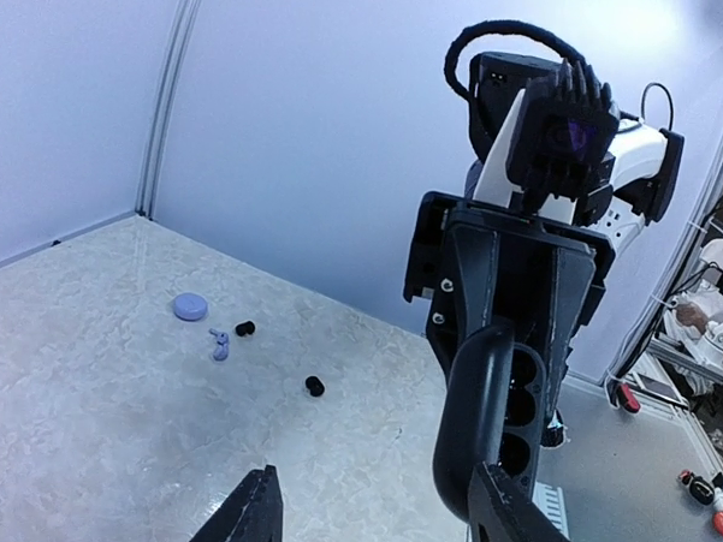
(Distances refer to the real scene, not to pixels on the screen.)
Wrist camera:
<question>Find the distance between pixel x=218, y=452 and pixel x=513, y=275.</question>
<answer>The actual distance between pixel x=218, y=452 and pixel x=513, y=275 is close to 12.9 in.</answer>
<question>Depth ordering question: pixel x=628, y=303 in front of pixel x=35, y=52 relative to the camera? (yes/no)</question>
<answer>No.</answer>
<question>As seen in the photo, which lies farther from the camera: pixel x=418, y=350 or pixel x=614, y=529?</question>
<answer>Of pixel x=418, y=350 and pixel x=614, y=529, the more remote from the camera is pixel x=418, y=350.</answer>
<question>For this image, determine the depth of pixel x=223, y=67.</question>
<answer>Seen from the camera, pixel x=223, y=67 lies at a depth of 28.2 in.</answer>
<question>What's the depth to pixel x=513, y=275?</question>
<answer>Measured from the camera, pixel x=513, y=275 is 7.5 in away.</answer>
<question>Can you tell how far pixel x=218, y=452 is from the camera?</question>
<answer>The scene depth at pixel x=218, y=452 is 14.7 in.</answer>
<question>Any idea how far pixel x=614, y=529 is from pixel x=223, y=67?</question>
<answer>Measured in 3D, the distance from pixel x=614, y=529 to pixel x=223, y=67 is 38.1 in.</answer>
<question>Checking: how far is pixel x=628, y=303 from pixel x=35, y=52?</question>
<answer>The vector from pixel x=628, y=303 to pixel x=35, y=52 has a length of 41.6 in.</answer>
